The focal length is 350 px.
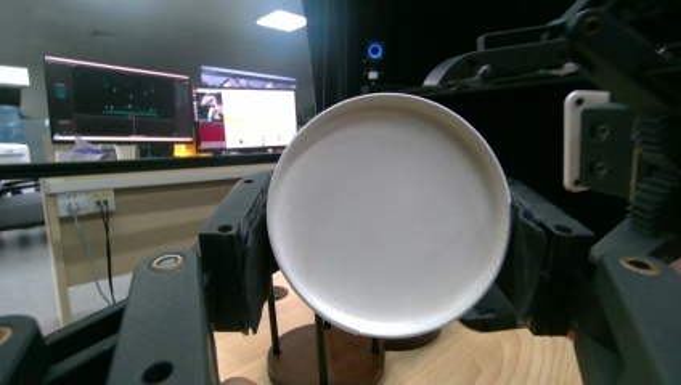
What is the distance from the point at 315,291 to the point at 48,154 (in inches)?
72.55

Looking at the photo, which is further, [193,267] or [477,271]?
[477,271]

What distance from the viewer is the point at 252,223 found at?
0.085 meters

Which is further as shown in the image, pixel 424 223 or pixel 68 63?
pixel 68 63

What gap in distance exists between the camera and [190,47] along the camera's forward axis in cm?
384.6

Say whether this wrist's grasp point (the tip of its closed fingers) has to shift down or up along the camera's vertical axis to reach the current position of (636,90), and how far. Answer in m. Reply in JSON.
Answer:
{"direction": "up", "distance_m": 0.040}

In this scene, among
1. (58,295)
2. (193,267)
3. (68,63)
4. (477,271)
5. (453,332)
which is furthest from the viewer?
(68,63)

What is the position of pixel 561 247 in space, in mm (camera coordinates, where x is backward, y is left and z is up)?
(-73, -47, -12)

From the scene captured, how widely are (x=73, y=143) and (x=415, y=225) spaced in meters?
1.792

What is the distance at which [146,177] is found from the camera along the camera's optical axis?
1.376m

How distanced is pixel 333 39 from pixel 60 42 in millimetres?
3536

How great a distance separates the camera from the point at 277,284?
50.0cm

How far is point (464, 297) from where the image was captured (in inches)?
3.50

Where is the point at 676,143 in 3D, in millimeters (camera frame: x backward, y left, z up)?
(-116, -114, 16)

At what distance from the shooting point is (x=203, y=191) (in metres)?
1.543

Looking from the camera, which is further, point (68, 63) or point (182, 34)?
point (182, 34)

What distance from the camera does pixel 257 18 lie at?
3.988 metres

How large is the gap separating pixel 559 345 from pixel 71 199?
145.9 centimetres

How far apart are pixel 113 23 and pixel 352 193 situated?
178.09 inches

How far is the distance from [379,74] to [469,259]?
4.795ft

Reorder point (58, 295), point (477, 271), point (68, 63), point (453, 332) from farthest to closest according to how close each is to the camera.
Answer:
point (68, 63) > point (58, 295) > point (453, 332) > point (477, 271)

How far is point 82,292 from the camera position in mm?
1595

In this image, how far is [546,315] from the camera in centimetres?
7.9

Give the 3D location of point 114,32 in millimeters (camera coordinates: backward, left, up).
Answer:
(-3589, 2331, 1658)

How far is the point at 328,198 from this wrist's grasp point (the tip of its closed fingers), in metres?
0.022

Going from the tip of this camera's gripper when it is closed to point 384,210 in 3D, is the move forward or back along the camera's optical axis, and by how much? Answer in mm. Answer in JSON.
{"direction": "back", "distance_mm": 17}

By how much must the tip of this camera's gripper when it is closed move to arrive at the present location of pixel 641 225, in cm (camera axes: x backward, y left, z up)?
(-1.4, -10.1, -0.6)
